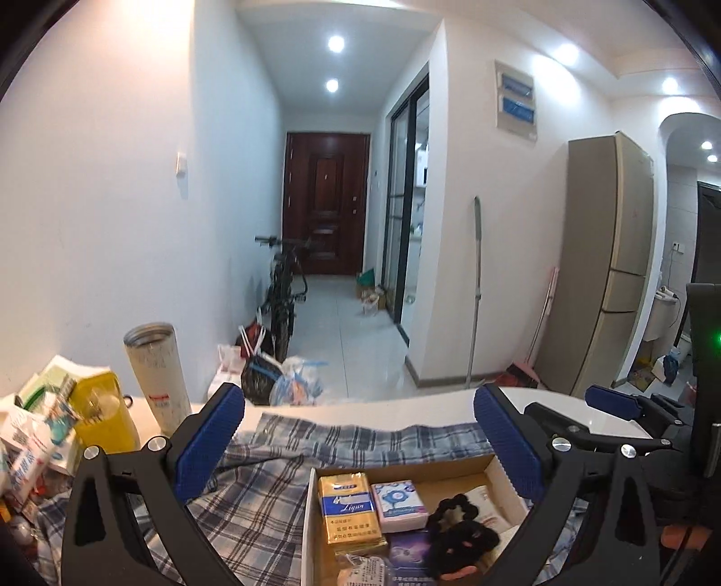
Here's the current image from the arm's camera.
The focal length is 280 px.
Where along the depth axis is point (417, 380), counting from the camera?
That's 1.73 m.

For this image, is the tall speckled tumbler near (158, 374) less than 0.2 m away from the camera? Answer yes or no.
No.

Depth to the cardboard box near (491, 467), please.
Approximately 0.29 m.

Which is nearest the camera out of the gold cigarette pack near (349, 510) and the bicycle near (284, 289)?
Pretty sure it's the gold cigarette pack.

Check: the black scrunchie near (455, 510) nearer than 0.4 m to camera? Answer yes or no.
Yes.

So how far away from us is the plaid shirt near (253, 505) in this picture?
0.25 m from the camera.

